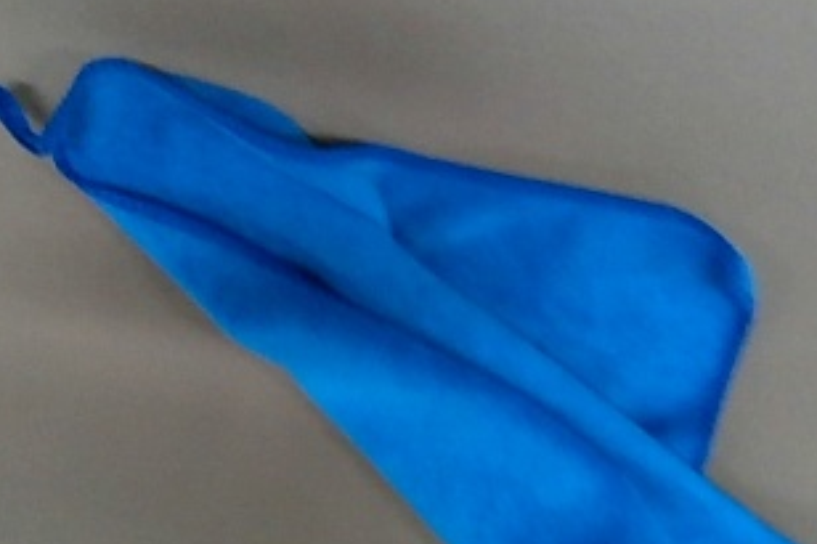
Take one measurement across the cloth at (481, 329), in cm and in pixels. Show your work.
True size ≈ 12.7 cm
Edge pixels: (366, 455), (608, 193)
Size in pixels = √((608 - 366)² + (455 - 193)²) = 357 px
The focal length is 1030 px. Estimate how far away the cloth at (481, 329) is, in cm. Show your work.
Depth = focal length · true size / size in pixels = 1030 · 12.7 / 357 = 36.6 cm
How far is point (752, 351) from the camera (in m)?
0.375
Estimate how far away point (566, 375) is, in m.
0.364
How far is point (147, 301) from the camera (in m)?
0.368
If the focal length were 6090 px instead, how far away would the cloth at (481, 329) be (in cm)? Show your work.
Depth = focal length · true size / size in pixels = 6090 · 12.7 / 357 = 216.6 cm
